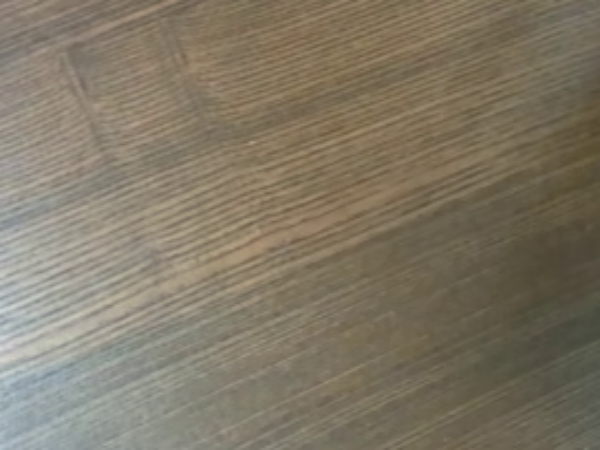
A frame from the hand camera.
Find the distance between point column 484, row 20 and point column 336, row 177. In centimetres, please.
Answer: 8.7
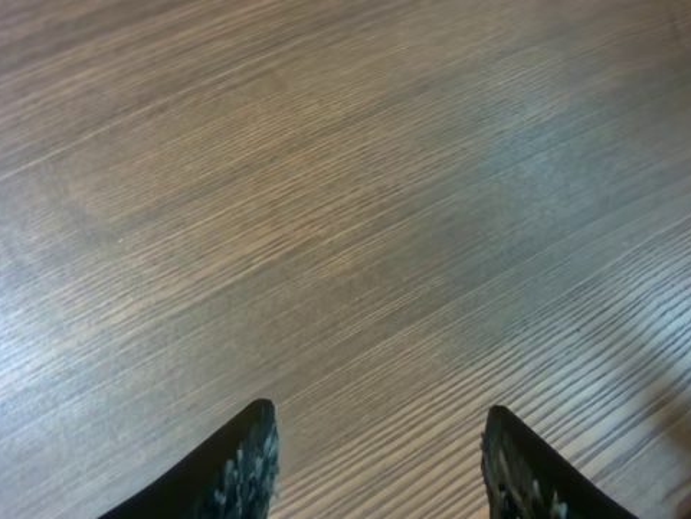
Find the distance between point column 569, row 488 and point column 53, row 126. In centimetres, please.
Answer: 29.7
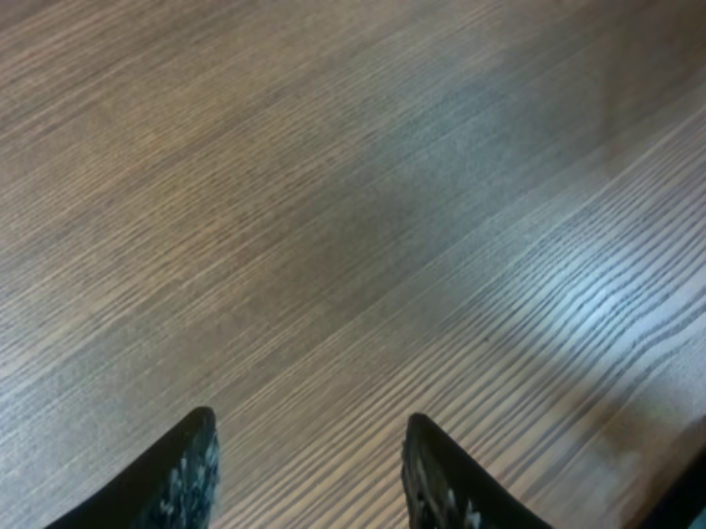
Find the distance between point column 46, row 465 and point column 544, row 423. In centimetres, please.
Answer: 31.5
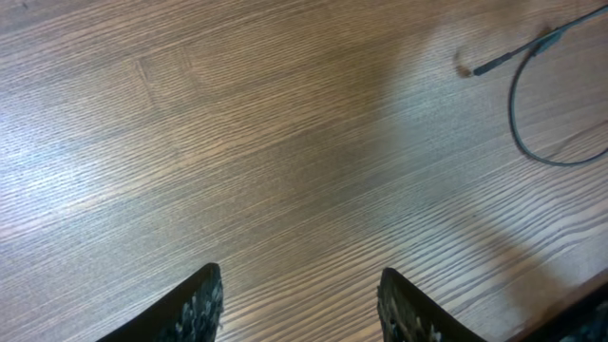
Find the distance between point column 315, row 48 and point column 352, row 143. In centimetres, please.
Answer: 9.6
